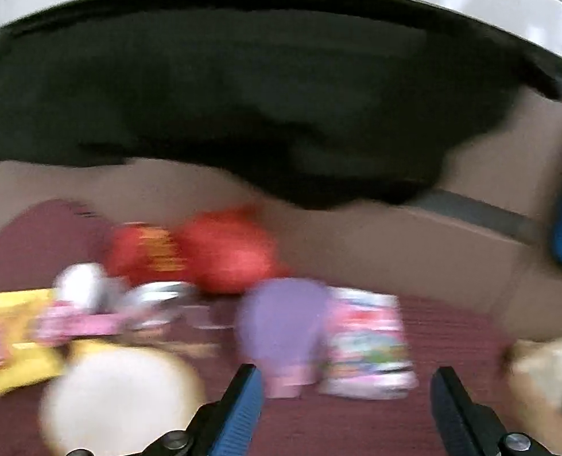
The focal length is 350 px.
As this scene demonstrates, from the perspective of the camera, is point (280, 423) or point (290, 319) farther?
point (290, 319)

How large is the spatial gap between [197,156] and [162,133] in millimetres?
46

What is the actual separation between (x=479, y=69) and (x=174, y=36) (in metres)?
0.25

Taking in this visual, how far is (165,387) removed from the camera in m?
0.21

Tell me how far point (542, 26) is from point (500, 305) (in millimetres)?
294

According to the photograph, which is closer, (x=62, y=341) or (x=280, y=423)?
(x=280, y=423)

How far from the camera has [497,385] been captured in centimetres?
25.7

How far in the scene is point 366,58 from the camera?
23.9 centimetres

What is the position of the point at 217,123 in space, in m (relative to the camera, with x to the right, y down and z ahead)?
(-0.053, -0.086, 0.279)

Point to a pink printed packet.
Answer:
(371, 345)

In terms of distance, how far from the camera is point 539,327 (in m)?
0.32

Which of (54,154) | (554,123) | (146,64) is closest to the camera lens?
(554,123)

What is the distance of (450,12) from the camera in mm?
213

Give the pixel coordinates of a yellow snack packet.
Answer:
(8, 345)

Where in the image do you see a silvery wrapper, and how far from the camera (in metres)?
(154,300), 0.255 metres

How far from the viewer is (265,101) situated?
253 mm

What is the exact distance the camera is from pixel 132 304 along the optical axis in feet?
0.83

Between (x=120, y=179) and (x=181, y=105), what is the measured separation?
142mm

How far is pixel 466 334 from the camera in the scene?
311 millimetres

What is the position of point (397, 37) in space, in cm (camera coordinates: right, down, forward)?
(8.1, -15.1, 23.5)

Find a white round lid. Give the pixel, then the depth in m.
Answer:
(115, 406), 0.196 m

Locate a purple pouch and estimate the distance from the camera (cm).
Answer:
(279, 333), 26.0 cm

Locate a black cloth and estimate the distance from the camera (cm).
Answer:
[228,102], 26.8 cm
